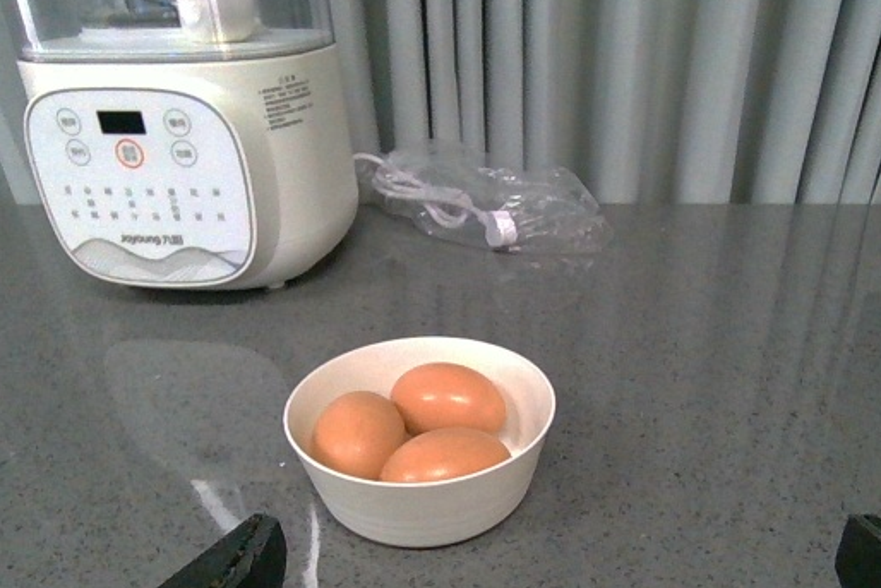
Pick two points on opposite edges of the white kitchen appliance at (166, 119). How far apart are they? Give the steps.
Physical span ≈ 21.1 cm
Opposite edges: (25, 136), (342, 100)
Span in pixels = √((342 - 25)² + (136 - 100)²) = 319 px
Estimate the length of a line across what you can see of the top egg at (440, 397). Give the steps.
Physical span ≈ 5.1 cm
Opposite edges: (391, 397), (501, 397)
Span in pixels = 501 - 391 = 110 px
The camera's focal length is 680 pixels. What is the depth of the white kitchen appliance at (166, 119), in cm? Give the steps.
Distance from the camera = focal length · physical span / span in pixels = 680 · 21.1 / 319 = 45.0 cm
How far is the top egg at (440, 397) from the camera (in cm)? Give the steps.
Distance from the camera = focal length · physical span / span in pixels = 680 · 5.1 / 110 = 31.5 cm
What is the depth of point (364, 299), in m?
0.507
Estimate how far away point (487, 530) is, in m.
0.287
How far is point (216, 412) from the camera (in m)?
0.376
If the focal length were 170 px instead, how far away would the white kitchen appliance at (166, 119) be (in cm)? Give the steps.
Distance from the camera = focal length · physical span / span in pixels = 170 · 21.1 / 319 = 11.2 cm
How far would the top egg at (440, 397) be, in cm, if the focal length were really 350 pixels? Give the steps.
Distance from the camera = focal length · physical span / span in pixels = 350 · 5.1 / 110 = 16.2 cm
